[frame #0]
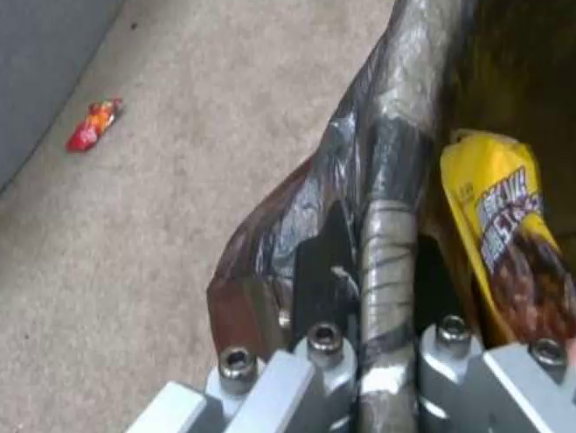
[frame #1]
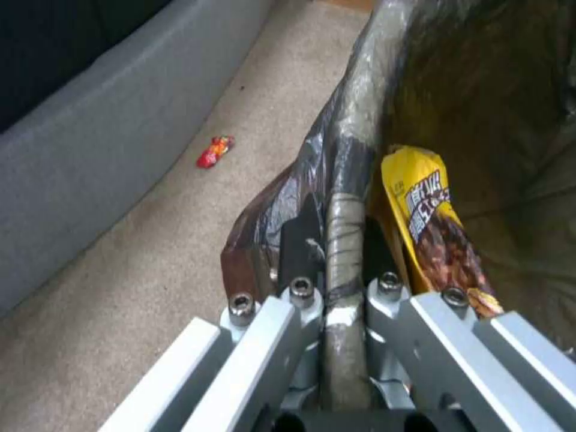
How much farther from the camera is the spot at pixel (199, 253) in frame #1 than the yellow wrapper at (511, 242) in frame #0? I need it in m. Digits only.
0.278
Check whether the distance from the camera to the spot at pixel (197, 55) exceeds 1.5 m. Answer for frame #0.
No.
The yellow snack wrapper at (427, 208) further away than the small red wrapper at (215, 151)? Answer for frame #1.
No.
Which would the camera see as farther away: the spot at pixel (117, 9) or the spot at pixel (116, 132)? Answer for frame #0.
spot at pixel (117, 9)
